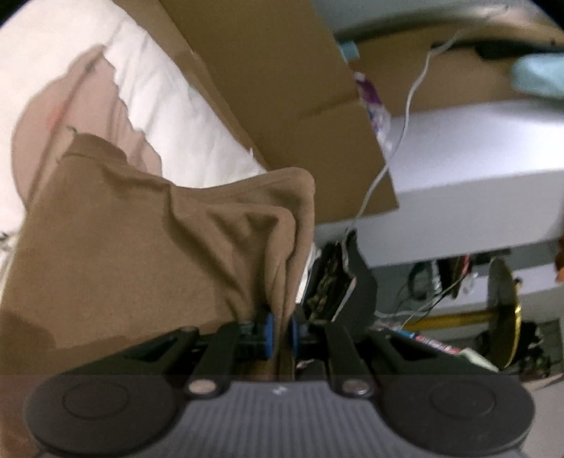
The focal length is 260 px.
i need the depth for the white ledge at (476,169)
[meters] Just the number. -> 0.375
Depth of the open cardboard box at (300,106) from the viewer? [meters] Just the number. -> 0.389
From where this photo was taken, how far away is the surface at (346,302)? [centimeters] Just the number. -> 42.1
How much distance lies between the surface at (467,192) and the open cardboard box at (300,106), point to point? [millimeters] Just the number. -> 349
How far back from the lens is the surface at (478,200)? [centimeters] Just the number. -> 40.0
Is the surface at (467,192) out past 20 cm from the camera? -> yes
